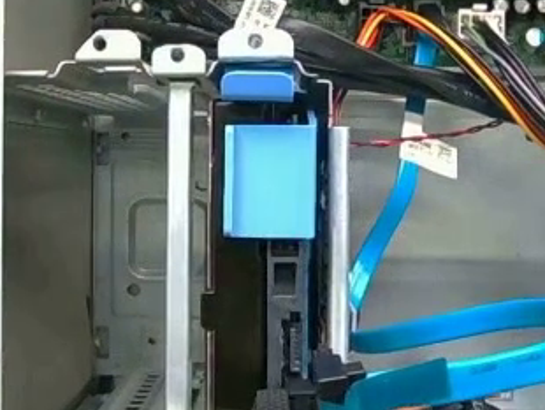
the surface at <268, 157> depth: 15.9 centimetres
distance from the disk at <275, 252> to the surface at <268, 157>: 2.3 centimetres
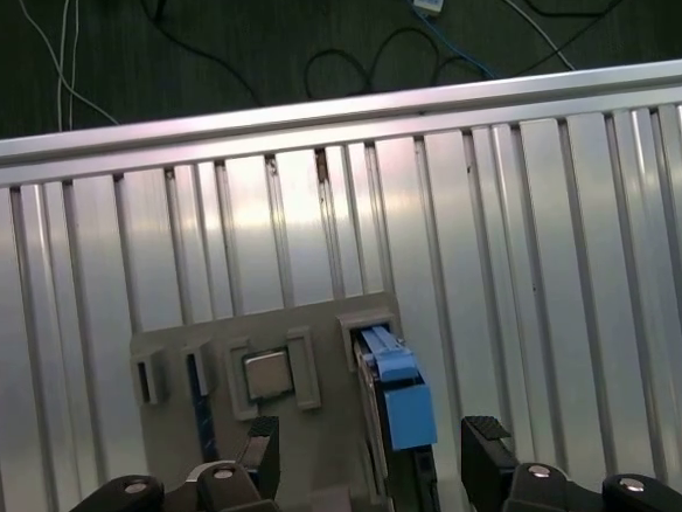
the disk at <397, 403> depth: 20.6 centimetres
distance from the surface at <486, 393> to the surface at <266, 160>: 25.6 centimetres
